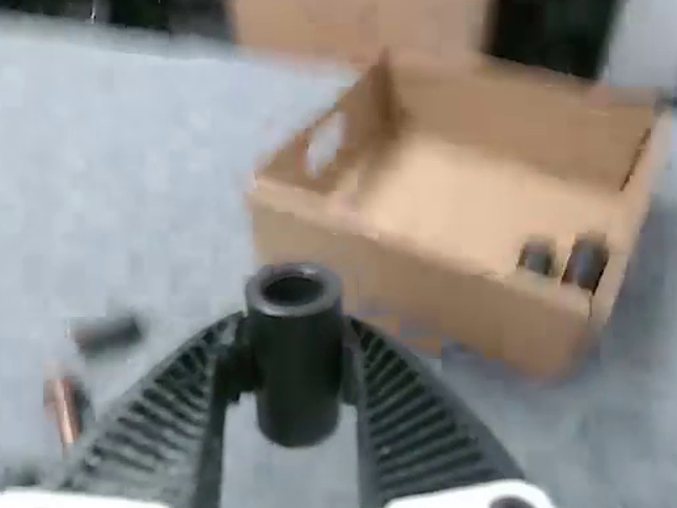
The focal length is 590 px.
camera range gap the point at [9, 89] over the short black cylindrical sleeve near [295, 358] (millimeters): 385
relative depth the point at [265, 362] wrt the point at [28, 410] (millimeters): -179
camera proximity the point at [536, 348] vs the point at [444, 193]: point at [536, 348]
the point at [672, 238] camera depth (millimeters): 356
